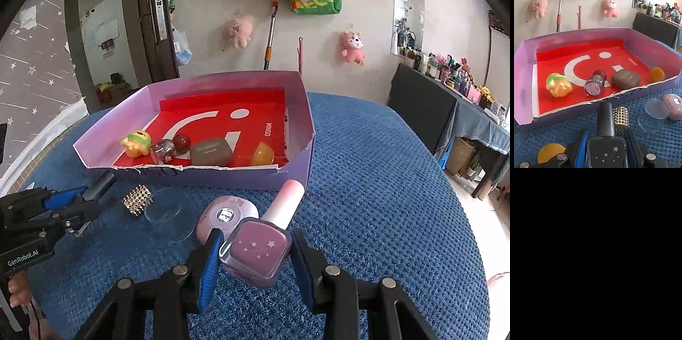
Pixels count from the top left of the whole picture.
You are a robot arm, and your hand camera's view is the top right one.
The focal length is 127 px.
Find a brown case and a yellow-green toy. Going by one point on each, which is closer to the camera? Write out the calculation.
Brown case: pixel (625, 80), depth ~ 22.8 cm
Yellow-green toy: pixel (558, 86), depth ~ 18.5 cm
Compare the depths: 18.5 < 22.8
Answer: yellow-green toy
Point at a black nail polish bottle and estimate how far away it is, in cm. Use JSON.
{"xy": [606, 154], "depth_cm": 9.6}
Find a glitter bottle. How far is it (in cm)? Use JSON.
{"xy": [595, 84], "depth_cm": 20.1}
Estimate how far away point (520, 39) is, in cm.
101.4
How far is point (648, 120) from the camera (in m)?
0.190
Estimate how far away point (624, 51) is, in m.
0.355
